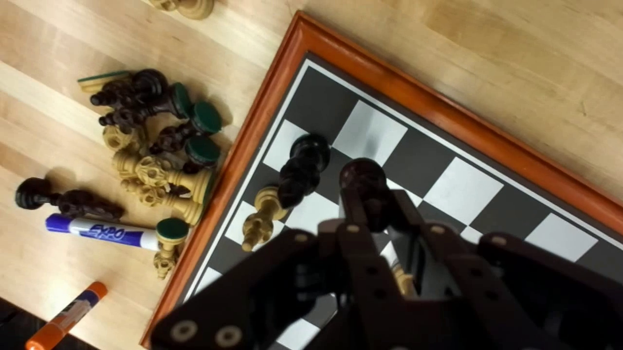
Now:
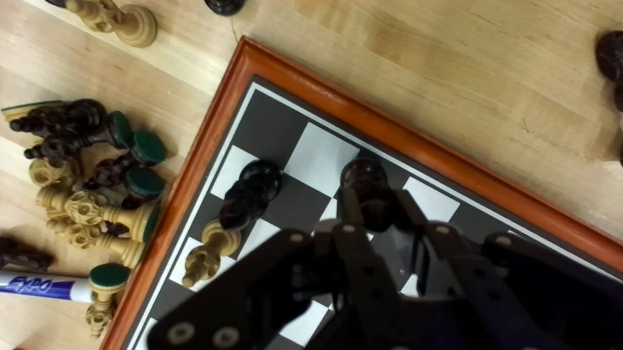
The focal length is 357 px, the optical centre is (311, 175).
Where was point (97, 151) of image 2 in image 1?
[159, 118]
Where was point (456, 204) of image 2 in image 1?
[500, 186]
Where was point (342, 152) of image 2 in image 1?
[390, 131]
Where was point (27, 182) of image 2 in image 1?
[100, 144]
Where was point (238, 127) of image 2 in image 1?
[291, 102]
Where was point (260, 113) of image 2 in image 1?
[312, 89]
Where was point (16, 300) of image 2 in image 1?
[95, 244]
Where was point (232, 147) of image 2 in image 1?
[284, 121]
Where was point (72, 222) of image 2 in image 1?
[142, 183]
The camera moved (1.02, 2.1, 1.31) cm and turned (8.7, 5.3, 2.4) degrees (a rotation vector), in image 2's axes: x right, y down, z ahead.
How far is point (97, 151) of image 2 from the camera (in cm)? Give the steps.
Match in image 1: (159, 118)
Lens distortion: small
Without the rotation = (159, 118) rotated by (-8.7, -5.3, -2.4) degrees = (119, 179)
Parallax in y = 179 - 151 = 28 px
Pixels from centre = 179 - 175 = 4 px
Depth = (focal length · move down - pixels from centre · move ahead) / parallax = (357 · 2.1 - 4 · 1.31) / 28 = (749.7 - 5.24) / 28 = 744.46 / 28 = 26.6 cm
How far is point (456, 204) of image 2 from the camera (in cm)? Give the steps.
Match in image 1: (500, 186)
Lens distortion: small
Without the rotation = (500, 186) rotated by (-8.7, -5.3, -2.4) degrees = (463, 232)
Parallax in y = 232 - 204 = 28 px
Pixels from centre = 232 - 175 = 57 px
Depth = (focal length · move down - pixels from centre · move ahead) / parallax = (357 · 2.1 - 57 · 1.31) / 28 = (749.7 - 74.67) / 28 = 675.03 / 28 = 24.1 cm
